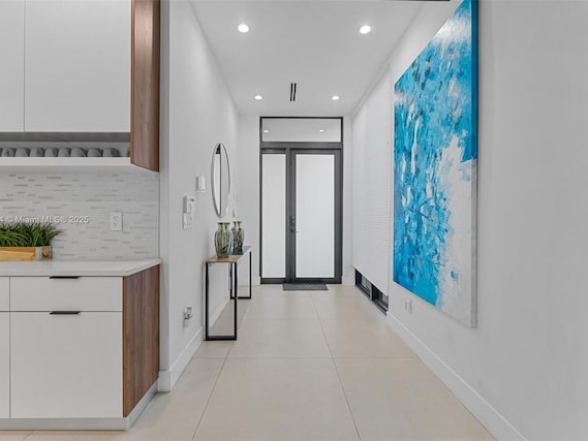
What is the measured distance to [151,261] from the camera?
2353 mm

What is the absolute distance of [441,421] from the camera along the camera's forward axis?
211 cm

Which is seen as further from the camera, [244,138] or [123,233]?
[244,138]

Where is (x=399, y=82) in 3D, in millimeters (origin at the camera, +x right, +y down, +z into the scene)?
(965, -1270, 3497)

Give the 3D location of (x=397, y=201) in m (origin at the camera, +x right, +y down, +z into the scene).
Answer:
(0.96, -0.17, 3.56)

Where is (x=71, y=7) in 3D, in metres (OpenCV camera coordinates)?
(-1.25, -1.20, 2.11)

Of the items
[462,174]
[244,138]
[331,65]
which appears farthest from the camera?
[244,138]

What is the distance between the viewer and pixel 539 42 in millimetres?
1672

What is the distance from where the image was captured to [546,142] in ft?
5.33

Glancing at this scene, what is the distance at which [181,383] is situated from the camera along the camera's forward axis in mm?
2571

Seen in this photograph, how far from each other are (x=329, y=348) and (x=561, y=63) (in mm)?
2568

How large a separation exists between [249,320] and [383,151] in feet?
7.75

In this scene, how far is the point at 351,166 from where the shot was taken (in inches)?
245

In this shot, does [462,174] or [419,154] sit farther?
[419,154]

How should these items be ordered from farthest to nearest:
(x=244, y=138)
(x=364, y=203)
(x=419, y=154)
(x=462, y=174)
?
(x=244, y=138) → (x=364, y=203) → (x=419, y=154) → (x=462, y=174)

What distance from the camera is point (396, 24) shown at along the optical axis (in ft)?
10.9

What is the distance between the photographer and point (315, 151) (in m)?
6.33

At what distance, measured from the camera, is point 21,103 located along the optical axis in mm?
2109

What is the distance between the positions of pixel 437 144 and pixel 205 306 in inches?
96.1

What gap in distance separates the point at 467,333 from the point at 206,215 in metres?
2.51

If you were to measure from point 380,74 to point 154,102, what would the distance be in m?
2.86

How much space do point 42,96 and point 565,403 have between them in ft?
9.59

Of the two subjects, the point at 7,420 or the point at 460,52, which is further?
the point at 460,52
